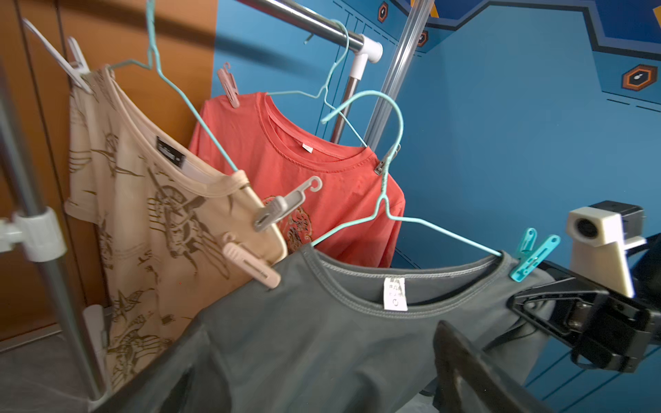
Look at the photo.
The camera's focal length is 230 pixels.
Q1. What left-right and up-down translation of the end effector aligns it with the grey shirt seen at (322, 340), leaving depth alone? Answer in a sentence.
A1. Shift it 0.1 cm to the left and 12.4 cm down.

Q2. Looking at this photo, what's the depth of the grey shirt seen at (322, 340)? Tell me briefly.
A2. About 22.4 cm.

